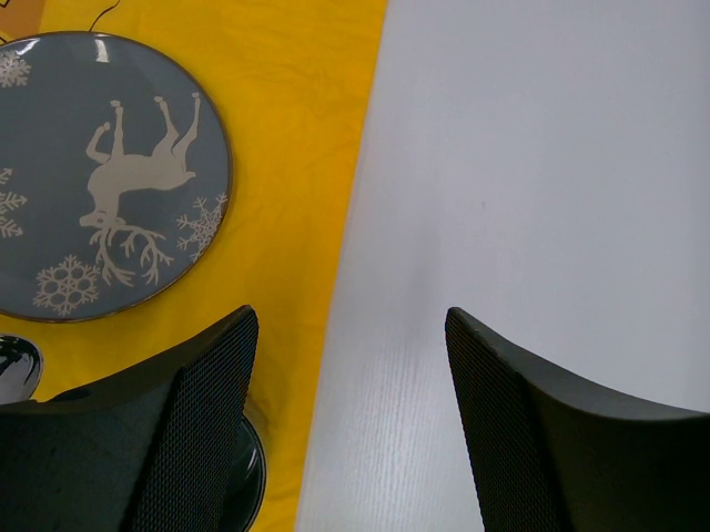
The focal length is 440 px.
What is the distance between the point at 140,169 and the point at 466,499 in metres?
0.343

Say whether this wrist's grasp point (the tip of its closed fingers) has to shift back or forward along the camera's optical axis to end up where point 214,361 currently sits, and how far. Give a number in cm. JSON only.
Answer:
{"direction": "back", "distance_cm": 4.3}

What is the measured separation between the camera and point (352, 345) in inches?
12.82

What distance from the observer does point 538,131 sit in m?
0.380

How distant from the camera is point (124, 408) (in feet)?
0.221

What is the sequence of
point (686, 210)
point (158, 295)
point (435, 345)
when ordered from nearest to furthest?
point (158, 295), point (435, 345), point (686, 210)

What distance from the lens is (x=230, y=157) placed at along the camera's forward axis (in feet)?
1.043

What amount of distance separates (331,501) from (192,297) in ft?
0.575

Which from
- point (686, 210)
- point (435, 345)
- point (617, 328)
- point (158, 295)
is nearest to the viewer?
point (158, 295)

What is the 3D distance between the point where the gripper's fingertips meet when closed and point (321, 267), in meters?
0.181

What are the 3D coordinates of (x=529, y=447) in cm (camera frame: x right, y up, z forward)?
(3.1, -3.3, 7.8)

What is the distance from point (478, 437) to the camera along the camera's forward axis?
11.1cm

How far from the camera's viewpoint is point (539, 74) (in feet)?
1.283

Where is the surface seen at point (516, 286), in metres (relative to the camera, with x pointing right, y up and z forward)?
(0.130, -0.017, 0.352)

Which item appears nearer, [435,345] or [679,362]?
[435,345]

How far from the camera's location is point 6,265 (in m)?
0.291

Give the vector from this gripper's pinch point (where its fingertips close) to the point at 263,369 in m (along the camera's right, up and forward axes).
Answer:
(-0.064, -0.057, 0.162)

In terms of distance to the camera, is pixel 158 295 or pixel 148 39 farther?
pixel 148 39

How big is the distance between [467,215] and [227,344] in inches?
10.92

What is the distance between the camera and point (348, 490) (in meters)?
0.308

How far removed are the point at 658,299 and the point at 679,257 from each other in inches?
1.81

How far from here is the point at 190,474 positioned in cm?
9.2

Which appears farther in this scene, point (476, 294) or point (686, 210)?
point (686, 210)

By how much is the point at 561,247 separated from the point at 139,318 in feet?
1.099

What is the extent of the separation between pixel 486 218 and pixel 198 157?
0.232 meters

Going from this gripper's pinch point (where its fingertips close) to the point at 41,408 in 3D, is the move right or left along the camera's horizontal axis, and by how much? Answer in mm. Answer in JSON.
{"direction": "left", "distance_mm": 45}

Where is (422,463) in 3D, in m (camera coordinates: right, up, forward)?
(0.048, -0.146, 0.318)
